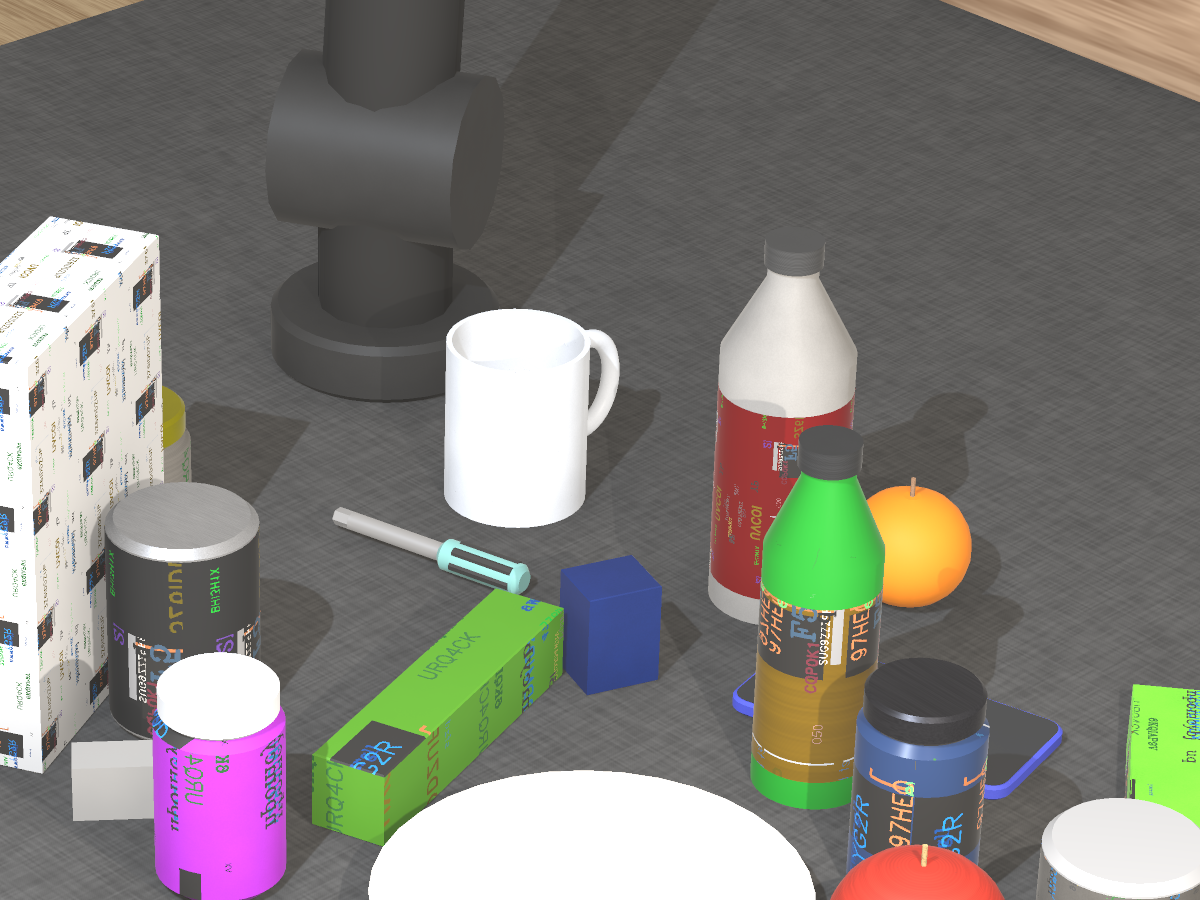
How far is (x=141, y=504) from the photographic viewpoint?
2046mm

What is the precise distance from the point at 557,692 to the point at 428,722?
120 millimetres

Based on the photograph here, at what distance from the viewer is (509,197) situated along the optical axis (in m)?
2.63

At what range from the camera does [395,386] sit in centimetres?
237.3

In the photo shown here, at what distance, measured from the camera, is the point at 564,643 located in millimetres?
2128

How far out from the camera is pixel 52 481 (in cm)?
198.3

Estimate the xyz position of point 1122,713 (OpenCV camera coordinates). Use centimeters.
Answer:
(26.0, 13.1, 211.5)

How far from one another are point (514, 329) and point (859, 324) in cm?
28.1

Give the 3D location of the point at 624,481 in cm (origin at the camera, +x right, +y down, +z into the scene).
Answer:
(1.3, 1.7, 231.0)

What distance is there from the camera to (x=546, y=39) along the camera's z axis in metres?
2.85

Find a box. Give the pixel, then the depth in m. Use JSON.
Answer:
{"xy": [436, 717], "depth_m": 2.017}

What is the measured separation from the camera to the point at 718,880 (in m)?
1.96

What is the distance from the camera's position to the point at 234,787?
75.13 inches

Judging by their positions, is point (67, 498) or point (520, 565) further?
point (520, 565)

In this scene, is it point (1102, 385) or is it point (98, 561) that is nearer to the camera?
point (98, 561)

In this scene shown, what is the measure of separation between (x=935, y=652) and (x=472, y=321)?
0.32 metres

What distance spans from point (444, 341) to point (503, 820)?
45.1 cm

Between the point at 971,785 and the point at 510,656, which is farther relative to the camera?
the point at 510,656
